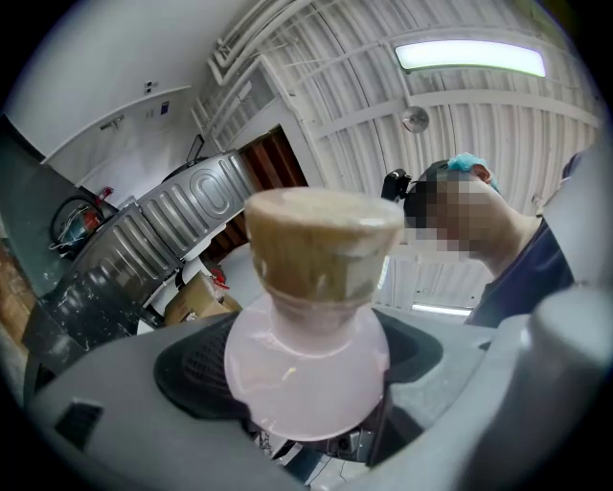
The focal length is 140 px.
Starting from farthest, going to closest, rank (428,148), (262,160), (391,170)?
(262,160), (391,170), (428,148)

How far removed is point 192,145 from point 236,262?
2499mm

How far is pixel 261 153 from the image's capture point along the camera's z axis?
161.2cm

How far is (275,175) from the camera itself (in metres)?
1.811

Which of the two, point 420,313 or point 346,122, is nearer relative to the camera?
point 346,122

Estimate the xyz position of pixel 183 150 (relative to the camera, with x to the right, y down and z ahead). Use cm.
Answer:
(-257.8, -196.2, 216.6)

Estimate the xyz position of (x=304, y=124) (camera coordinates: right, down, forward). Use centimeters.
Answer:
(-2.1, -117.2, 118.4)

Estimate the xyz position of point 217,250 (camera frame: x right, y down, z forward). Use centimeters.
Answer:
(-165.0, 13.8, 245.6)

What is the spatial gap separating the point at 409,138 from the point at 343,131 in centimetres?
65.8

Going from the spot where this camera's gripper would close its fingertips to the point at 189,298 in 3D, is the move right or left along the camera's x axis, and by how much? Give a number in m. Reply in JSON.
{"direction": "left", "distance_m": 0.792}

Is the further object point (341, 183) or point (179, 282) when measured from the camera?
point (341, 183)

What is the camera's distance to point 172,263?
73.0cm

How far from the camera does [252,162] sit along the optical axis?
1.691 meters

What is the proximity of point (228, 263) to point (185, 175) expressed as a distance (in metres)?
1.771

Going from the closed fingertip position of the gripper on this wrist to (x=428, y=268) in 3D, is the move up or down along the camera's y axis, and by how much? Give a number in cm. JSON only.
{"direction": "down", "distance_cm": 32.7}

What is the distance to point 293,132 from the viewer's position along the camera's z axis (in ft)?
4.254

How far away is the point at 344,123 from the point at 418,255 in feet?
5.766

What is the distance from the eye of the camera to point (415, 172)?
1147 mm

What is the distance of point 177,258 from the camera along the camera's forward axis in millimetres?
755

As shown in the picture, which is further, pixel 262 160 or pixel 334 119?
pixel 262 160

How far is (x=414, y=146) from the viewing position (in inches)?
39.60

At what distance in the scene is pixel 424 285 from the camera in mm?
1987

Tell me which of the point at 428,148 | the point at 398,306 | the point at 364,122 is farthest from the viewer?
the point at 398,306

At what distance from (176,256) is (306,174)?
1484 mm

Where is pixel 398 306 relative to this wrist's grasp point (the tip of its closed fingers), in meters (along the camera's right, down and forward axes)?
(1.959, 1.287, 2.516)

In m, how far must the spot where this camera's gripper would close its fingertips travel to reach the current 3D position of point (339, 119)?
1.616

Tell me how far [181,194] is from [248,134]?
53.51 inches
